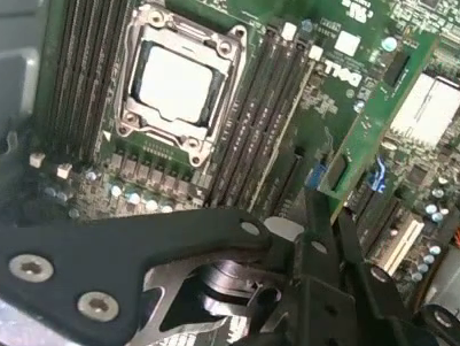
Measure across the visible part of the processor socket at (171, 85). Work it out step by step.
Physical size ≈ 8.3 cm
Endpoints: (150, 136), (197, 24)
Size in the image = sqrt((197 - 150)^2 + (136 - 24)^2) = 121 px
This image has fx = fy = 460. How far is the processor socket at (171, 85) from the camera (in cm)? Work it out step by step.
Depth = focal length * physical size / size in the image = 460 * 8.3 / 121 = 31.6 cm
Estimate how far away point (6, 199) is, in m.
0.332
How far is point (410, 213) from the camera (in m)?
0.349
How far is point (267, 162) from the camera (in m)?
0.335
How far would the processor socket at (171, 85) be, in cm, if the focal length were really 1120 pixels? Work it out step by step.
Depth = focal length * physical size / size in the image = 1120 * 8.3 / 121 = 76.8 cm
